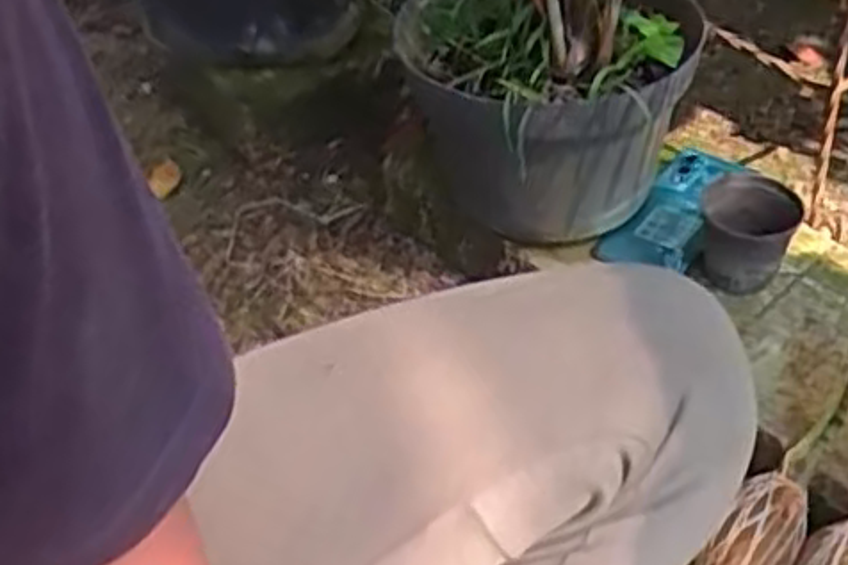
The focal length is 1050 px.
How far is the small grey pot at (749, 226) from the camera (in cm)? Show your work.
Opposite edges: (749, 170), (749, 294)
Actual span ≈ 9.4 cm
Span in pixels = 294 − 170 = 124 px
Depth = focal length × actual span ÷ span in pixels = 1050 × 9.4 ÷ 124 = 79.6 cm
